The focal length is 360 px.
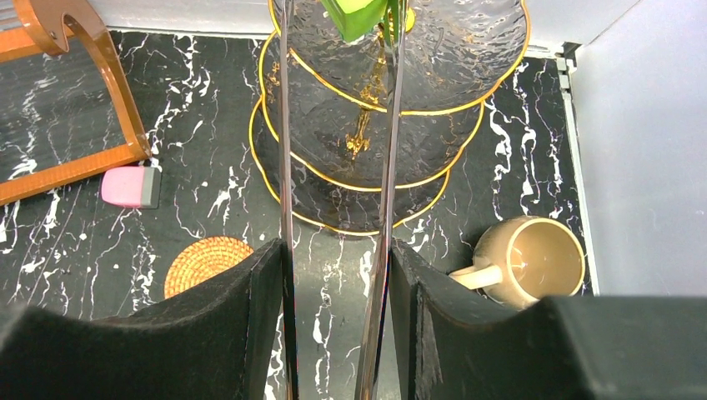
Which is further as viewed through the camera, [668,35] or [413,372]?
[668,35]

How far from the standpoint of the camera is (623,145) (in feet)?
1.511

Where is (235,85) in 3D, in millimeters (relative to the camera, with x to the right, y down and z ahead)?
(-147, -146, 446)

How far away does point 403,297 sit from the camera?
0.332 ft

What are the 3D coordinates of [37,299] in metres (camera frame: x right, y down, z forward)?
(-0.324, 0.098, 0.366)

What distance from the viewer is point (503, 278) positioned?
0.356m

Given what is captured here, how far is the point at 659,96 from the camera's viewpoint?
0.412m

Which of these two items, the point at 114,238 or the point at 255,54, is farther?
the point at 255,54

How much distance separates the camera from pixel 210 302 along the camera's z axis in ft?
0.266

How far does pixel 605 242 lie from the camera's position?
47.7 cm

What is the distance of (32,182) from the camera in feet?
1.209

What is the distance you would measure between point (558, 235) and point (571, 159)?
0.167m

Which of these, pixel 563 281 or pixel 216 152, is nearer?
pixel 563 281

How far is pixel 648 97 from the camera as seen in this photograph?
16.85 inches

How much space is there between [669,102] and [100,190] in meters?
0.642

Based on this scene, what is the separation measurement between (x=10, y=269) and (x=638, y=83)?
740mm
